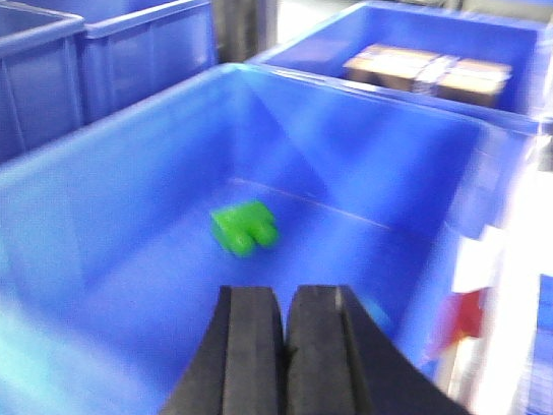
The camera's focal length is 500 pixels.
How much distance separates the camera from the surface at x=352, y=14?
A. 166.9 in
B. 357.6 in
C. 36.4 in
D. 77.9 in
C
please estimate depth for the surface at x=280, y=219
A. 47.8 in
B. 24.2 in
B
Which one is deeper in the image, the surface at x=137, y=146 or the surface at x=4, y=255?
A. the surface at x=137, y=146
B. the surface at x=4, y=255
A
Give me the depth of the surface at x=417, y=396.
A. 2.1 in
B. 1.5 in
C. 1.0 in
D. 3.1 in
D
